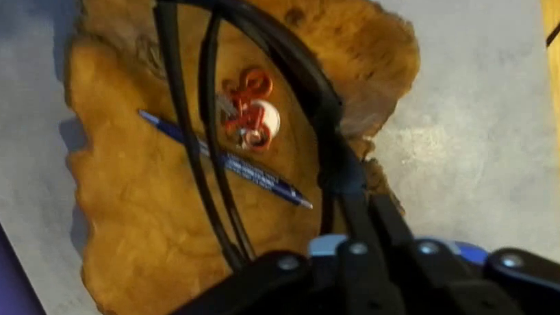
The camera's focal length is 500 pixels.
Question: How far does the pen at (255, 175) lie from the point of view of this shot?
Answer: approximately 377 millimeters

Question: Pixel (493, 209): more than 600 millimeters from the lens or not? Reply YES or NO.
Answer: NO

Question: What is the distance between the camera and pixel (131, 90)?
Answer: approximately 352 millimeters

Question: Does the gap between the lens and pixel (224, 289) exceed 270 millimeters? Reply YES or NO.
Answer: NO

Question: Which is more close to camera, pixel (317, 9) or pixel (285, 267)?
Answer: pixel (285, 267)

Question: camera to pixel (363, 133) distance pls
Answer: approximately 343 millimeters

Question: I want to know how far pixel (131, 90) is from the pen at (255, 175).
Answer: approximately 108 millimeters

